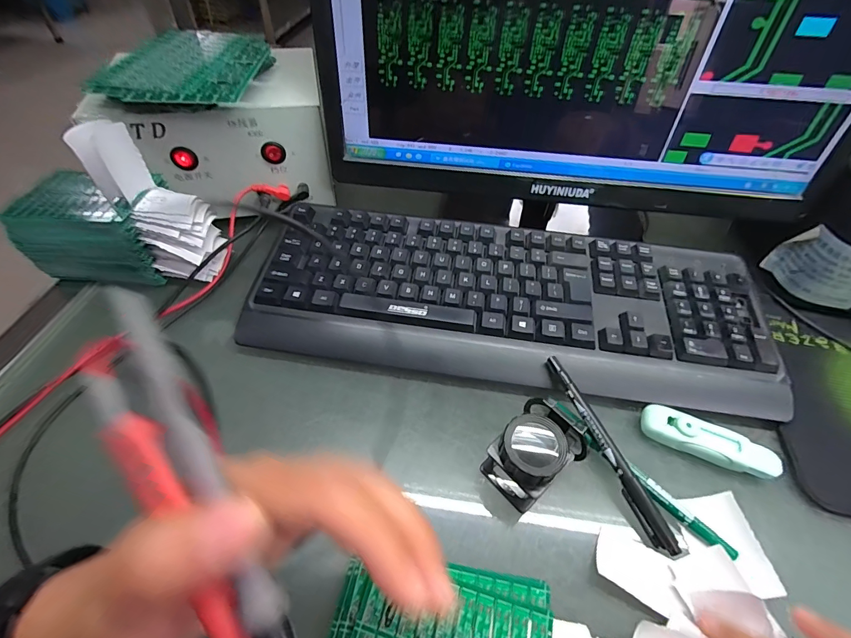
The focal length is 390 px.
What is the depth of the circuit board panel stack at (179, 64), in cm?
36.0
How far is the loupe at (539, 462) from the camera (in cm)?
25.3
